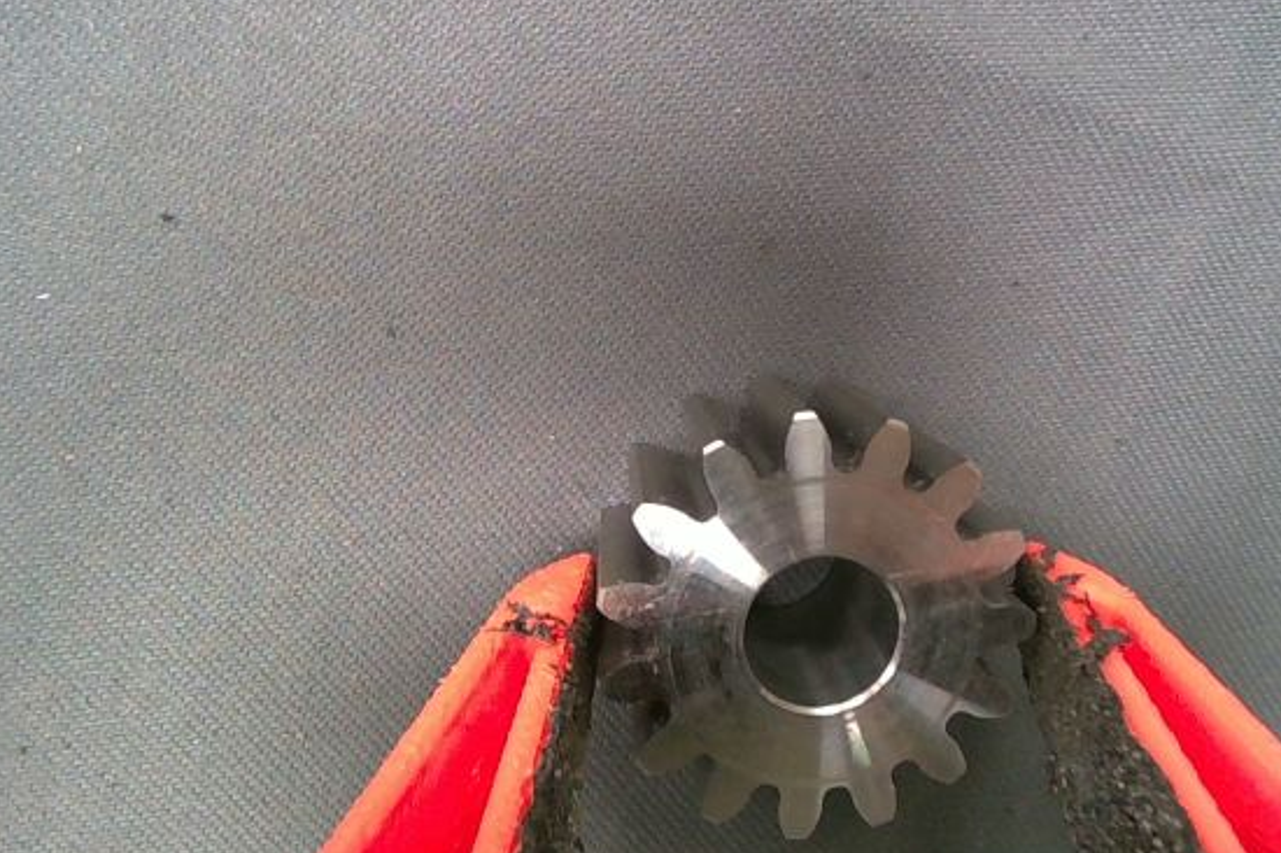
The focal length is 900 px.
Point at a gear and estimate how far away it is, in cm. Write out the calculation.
Pixel: (797, 593)
Edge pixels: (816, 395), (816, 823)
Apparent size = 823 - 395 = 428 px
Actual size ~ 4.2 cm
Depth = focal length * actual size / apparent size = 900 * 4.2 / 428 = 8.8 cm
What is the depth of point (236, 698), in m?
0.097
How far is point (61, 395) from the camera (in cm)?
9.1
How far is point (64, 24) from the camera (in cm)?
8.7
